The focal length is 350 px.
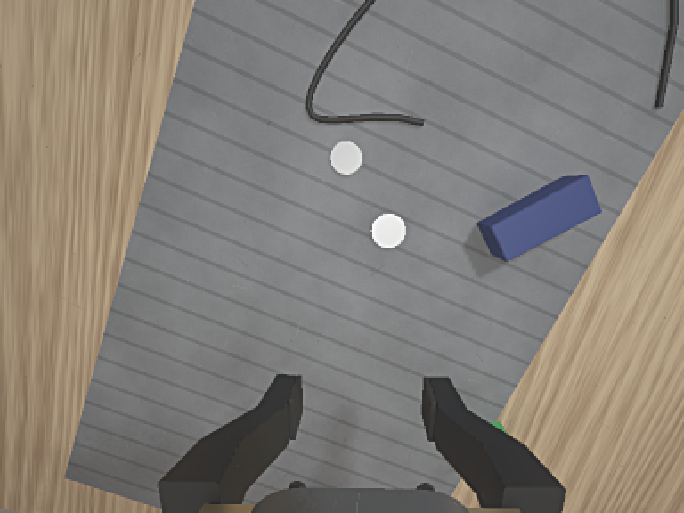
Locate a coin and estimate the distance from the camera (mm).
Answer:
[389,230], 240 mm

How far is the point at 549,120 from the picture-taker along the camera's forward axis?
8.84 inches

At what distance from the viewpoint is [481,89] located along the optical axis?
0.22m

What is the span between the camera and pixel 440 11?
0.715ft

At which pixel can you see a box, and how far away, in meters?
(540, 216), 0.208 meters

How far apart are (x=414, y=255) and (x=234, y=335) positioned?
146 mm

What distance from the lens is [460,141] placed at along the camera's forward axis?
23.0cm

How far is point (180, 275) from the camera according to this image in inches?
10.07

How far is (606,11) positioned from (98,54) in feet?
1.02

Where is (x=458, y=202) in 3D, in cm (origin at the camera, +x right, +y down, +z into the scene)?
(8.1, -3.6, 23.6)

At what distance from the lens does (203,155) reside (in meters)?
0.24

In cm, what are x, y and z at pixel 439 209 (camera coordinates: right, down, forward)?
(6.8, -3.2, 23.8)

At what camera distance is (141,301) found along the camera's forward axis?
0.856 feet

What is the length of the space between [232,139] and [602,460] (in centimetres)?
37.9

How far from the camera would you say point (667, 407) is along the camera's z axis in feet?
0.84

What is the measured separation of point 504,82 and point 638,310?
0.19 metres
